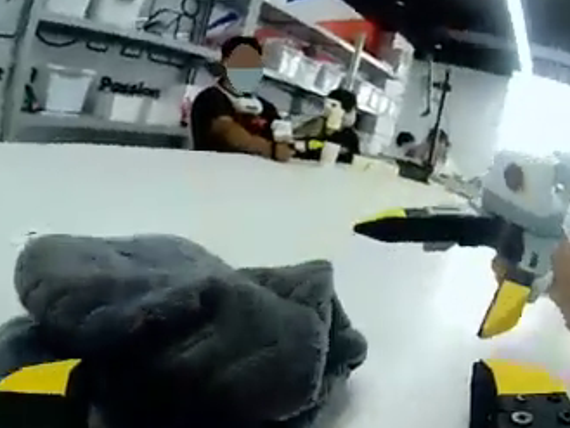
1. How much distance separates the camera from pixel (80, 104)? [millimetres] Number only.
2036
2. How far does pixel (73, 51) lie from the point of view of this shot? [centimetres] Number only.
211.2
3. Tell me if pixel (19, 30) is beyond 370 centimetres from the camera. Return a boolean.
false
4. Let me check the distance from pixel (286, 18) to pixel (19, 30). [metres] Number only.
2.251
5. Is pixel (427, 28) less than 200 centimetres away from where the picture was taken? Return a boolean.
false
